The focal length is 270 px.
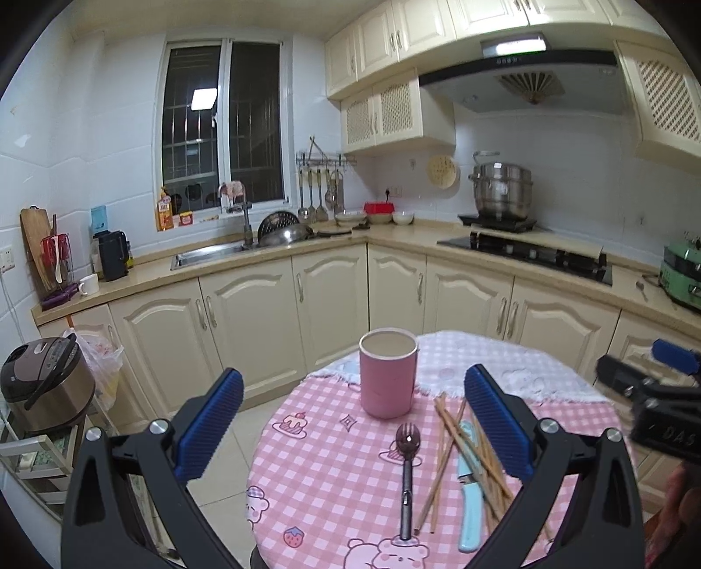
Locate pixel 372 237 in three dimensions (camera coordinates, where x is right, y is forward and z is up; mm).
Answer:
(97, 1360, 288)

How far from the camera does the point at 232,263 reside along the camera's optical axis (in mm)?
1032

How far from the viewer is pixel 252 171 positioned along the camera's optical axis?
1.549 metres

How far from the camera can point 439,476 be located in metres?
0.253

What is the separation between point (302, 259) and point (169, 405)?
3.163 ft

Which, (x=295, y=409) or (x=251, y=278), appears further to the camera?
(x=251, y=278)

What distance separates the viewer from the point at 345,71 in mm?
1321

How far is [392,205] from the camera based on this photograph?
6.083 feet

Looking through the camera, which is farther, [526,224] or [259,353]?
[259,353]

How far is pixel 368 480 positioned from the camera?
260 mm

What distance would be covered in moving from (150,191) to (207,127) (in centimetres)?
54.1

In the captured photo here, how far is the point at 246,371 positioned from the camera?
1.190 m

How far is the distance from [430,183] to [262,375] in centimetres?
152.4

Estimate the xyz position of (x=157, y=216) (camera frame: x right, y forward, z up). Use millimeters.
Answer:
(-1130, 1211, 442)

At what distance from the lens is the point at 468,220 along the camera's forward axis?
3.395 ft

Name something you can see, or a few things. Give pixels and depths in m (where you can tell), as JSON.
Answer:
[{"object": "dark metal spork", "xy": [406, 472], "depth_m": 0.265}, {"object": "pink checked cloth", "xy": [324, 472], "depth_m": 0.272}, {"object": "pink cup", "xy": [388, 374], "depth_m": 0.330}, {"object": "light blue knife", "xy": [470, 494], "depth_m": 0.217}, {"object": "rice cooker", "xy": [44, 381]}, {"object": "sink", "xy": [205, 254]}]

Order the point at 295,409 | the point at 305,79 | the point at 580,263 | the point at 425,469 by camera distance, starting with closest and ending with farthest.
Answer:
the point at 425,469
the point at 295,409
the point at 580,263
the point at 305,79

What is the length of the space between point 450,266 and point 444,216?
0.729 m
